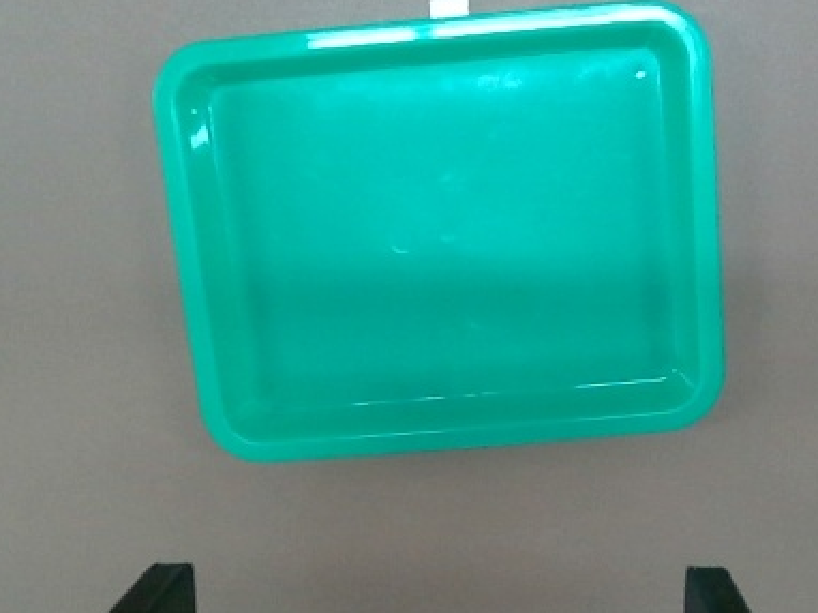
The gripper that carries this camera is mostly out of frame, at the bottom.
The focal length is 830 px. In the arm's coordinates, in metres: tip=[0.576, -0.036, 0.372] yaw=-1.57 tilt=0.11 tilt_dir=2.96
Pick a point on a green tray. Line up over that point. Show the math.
Green tray: at (442, 219)
Spot straight below the gripper: (490, 249)
Gap right in the picture ≈ -0.031 m
Gap up in the picture ≈ 0.019 m
Picture right, in the arm's axes = (cos(yaw), sin(yaw)) = (cos(-1.57), sin(-1.57)) = (0.001, -1.000)
Picture up, in the arm's axes = (-sin(yaw), cos(yaw)) = (1.000, 0.001)
Move = gap right × picture right + gap up × picture up = -0.031 × (0.001, -1.000) + 0.019 × (1.000, 0.001) = (0.019, 0.031) m
Goal = tip + move = (0.576, -0.036) + (0.019, 0.031) = (0.595, -0.005) m
Distance to move = √(0.019² + 0.031²) = 0.036 m
Lined up to begin with (within 0.02 m)? 0.036 ≥ 0.02, so no
